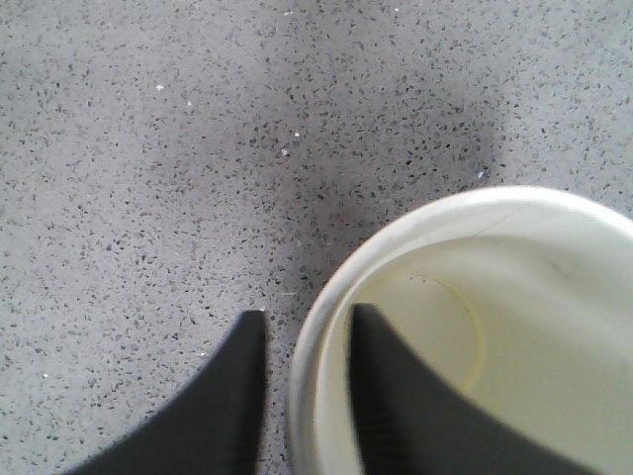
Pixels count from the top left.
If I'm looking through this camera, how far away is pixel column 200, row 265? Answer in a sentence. The estimated depth of pixel column 200, row 265 from the camera is 22.7 centimetres.
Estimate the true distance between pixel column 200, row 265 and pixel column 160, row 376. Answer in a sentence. The actual distance between pixel column 200, row 265 and pixel column 160, row 376 is close to 5.2 centimetres.
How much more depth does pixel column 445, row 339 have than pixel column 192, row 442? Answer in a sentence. Relative to the camera, pixel column 445, row 339 is deeper than pixel column 192, row 442 by 15.1 centimetres.
